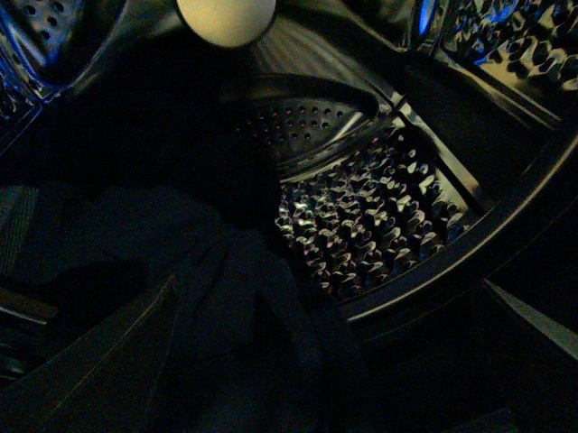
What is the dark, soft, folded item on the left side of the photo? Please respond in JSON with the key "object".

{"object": "dark fabric, possibly clothing"}

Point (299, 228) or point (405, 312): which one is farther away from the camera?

In this photo, of point (299, 228) and point (405, 312), the more distant one is point (299, 228).

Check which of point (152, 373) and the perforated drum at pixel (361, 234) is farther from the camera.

Between point (152, 373) and the perforated drum at pixel (361, 234), the one lying at greater depth is the perforated drum at pixel (361, 234).

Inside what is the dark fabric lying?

In the metal drum

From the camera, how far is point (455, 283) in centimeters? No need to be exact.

The depth of point (455, 283) is 20 cm.

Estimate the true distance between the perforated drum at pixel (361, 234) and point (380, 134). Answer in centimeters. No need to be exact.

Going straight from the perforated drum at pixel (361, 234) to point (380, 134) covers 17 cm.

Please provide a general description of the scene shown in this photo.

The photo shows the dim interior of what appears to be a washing machine or dryer, with a shiny, perforated metal drum. Dark fabric lies on the left side, and a pale, rounded object is visible at the top edge. Some blue light is reflected on the metal near the upper corners.

